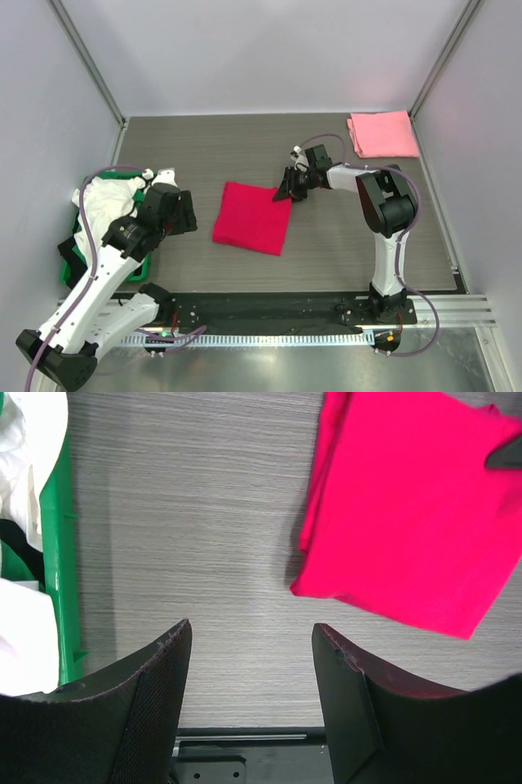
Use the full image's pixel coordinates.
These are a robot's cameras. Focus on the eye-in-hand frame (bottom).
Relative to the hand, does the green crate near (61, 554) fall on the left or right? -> Left.
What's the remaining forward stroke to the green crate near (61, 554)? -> Approximately 92 millimeters.
